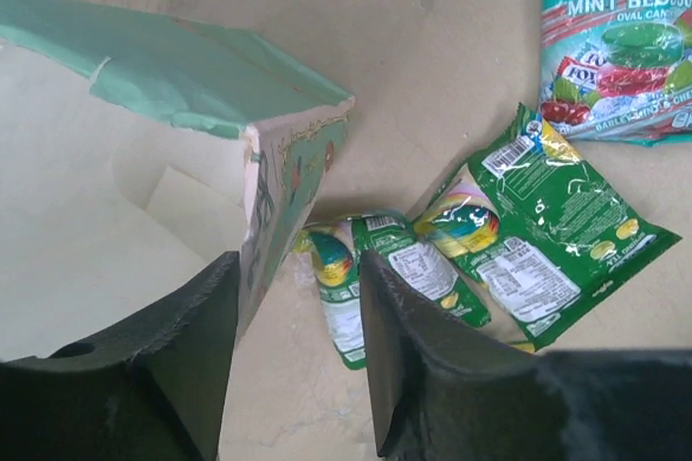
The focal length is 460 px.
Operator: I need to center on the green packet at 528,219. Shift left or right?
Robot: right
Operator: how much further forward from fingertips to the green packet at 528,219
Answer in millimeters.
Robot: 134
